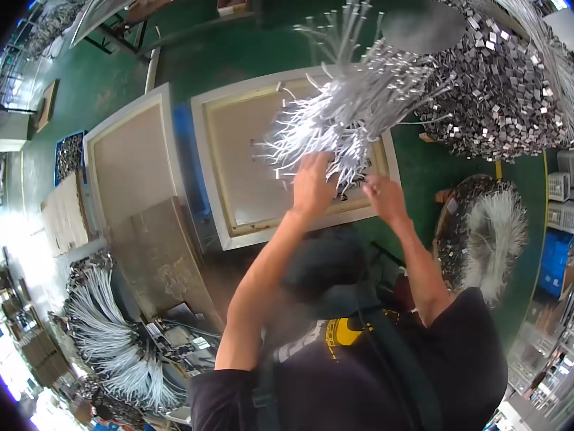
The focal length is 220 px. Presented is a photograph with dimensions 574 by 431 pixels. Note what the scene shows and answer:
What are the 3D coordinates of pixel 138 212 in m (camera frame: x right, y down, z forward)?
(-0.525, -0.009, 0.651)

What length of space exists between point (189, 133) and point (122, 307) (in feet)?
2.68

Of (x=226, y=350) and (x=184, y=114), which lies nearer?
(x=226, y=350)

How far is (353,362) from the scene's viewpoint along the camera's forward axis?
0.615ft

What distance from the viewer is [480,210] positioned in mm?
1115

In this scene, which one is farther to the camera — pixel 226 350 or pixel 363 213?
pixel 363 213

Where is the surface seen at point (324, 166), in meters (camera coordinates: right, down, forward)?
(0.069, -0.090, 0.400)

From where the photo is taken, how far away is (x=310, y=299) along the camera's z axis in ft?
1.15

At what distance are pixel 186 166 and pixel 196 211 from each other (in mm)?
163

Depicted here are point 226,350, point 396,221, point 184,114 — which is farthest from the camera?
point 184,114

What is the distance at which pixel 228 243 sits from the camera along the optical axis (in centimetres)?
72.8

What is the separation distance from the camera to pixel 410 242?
397mm

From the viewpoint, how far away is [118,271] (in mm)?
692

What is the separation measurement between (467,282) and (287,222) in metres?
1.58

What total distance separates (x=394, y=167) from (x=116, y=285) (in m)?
1.21

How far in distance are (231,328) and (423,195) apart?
1.55 m

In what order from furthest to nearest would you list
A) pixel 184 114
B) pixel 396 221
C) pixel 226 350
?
1. pixel 184 114
2. pixel 396 221
3. pixel 226 350

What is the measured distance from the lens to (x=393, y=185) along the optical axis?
423 mm

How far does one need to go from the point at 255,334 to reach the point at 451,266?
1.43m

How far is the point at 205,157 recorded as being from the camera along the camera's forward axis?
68.7cm

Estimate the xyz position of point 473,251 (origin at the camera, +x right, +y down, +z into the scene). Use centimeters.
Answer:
(128.2, 26.0, 111.1)

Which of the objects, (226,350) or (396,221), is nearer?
(226,350)

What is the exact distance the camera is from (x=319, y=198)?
394 millimetres
